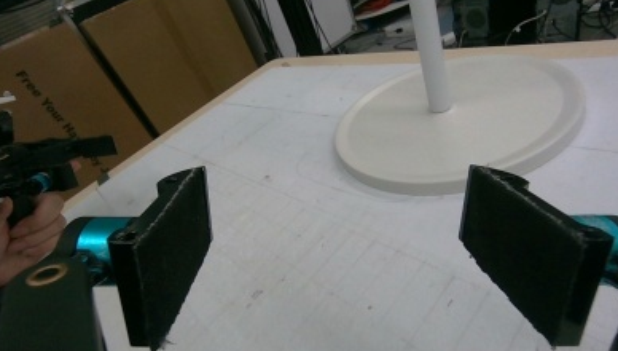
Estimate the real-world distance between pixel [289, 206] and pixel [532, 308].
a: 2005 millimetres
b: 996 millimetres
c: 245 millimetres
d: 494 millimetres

c

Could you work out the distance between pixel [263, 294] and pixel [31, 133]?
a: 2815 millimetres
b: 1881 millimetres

b

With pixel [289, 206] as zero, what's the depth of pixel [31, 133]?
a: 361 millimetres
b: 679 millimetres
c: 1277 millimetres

c

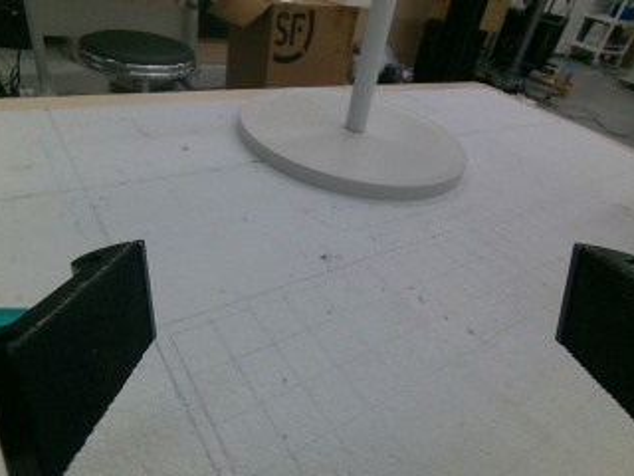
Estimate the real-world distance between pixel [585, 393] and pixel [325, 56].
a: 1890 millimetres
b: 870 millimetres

a

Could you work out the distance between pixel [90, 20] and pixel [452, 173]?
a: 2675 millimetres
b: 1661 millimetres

b

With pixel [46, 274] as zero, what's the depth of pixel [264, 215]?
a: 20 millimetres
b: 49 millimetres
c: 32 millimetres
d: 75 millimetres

d

